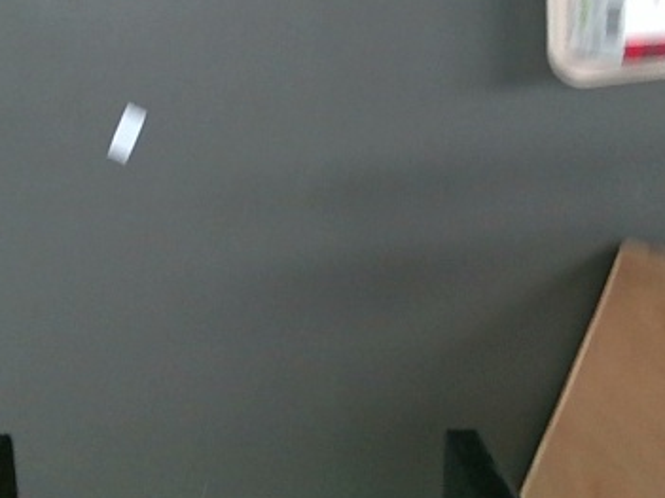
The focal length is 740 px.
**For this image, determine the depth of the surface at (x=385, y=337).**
Close to 69.1 cm.

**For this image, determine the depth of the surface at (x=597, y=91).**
Close to 63.9 cm.

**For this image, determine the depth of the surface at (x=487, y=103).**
Close to 63.0 cm.

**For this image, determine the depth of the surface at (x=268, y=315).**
Close to 66.9 cm.

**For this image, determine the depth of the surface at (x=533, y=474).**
Close to 74.1 cm.

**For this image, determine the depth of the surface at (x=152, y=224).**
Close to 62.8 cm.

